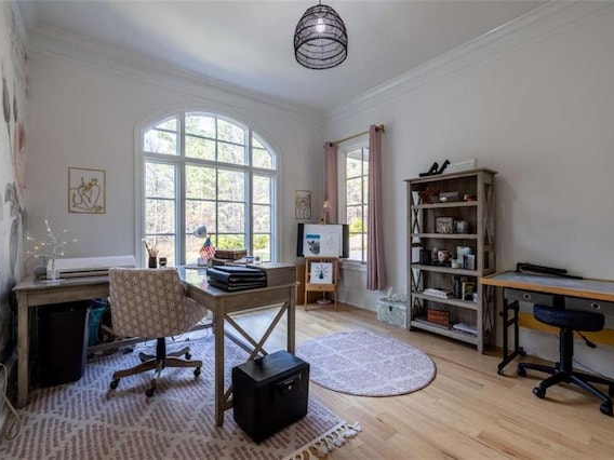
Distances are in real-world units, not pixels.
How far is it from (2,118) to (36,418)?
1946 mm

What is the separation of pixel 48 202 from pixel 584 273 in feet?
15.7

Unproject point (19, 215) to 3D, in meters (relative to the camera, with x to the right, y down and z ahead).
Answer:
(-2.42, -0.12, 2.56)

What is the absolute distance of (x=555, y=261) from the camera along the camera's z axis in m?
2.68

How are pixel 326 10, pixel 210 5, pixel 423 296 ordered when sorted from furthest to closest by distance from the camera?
pixel 423 296 → pixel 210 5 → pixel 326 10

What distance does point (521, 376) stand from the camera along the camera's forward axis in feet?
7.91

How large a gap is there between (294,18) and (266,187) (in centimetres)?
227

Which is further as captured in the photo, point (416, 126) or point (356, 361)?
point (416, 126)

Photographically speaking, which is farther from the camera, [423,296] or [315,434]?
[423,296]

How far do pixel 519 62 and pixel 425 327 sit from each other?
2.76 metres

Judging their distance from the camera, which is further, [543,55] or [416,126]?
[416,126]

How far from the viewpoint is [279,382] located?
5.55 feet

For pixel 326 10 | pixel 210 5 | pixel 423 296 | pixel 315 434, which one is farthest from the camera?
pixel 423 296

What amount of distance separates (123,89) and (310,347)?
11.0 feet

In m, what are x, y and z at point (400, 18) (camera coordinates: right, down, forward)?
(0.82, -1.86, 2.70)

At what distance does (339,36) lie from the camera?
7.88 feet

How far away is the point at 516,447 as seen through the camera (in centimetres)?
164

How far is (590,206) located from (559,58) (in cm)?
130

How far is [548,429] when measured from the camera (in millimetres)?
1787

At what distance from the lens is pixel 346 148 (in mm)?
4701

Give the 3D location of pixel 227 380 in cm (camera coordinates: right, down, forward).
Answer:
(-61, 116, 234)

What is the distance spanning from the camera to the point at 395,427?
1.81 metres

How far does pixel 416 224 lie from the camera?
11.5 ft
